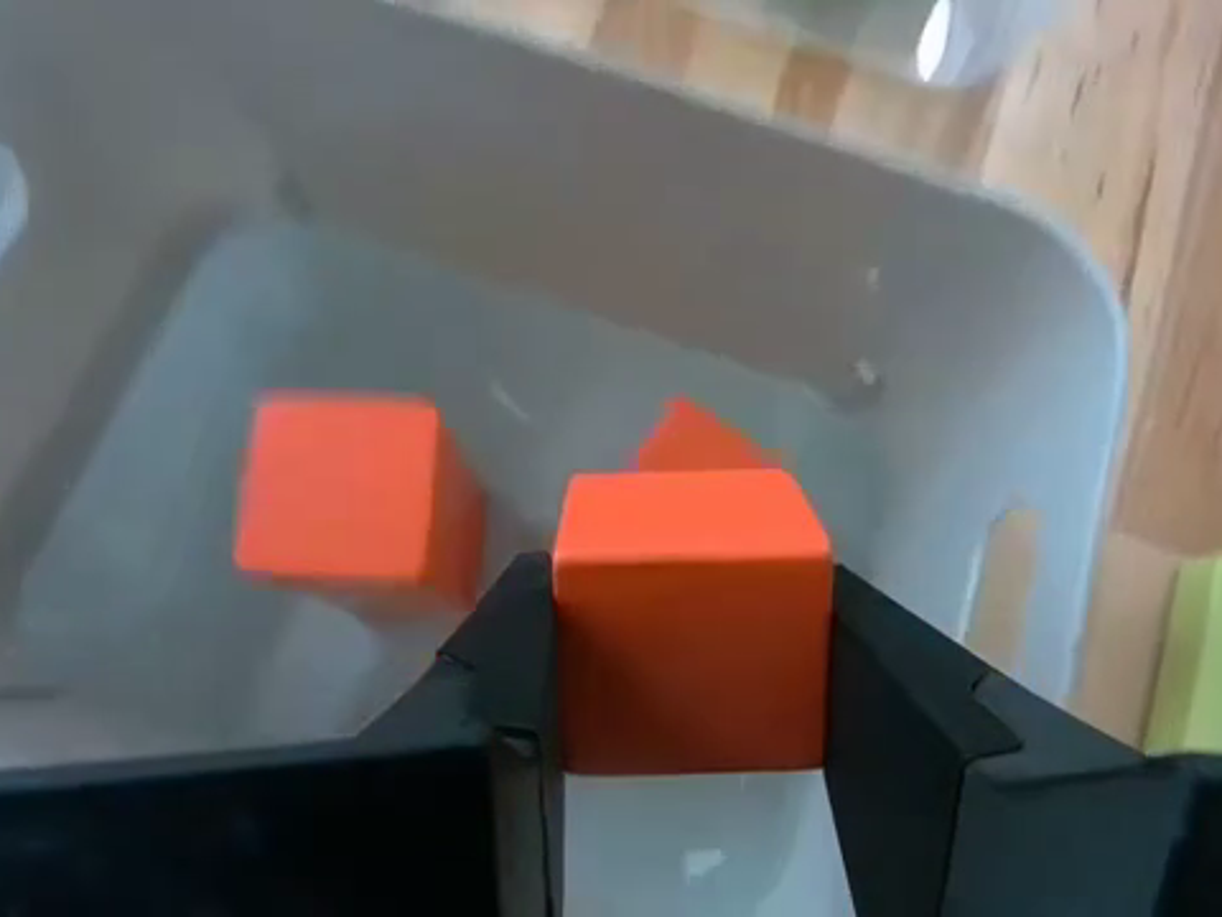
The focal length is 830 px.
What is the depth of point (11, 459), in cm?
16.7
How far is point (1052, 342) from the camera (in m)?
0.134
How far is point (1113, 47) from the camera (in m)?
0.238
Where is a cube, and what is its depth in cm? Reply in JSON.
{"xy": [693, 548], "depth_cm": 8.7}
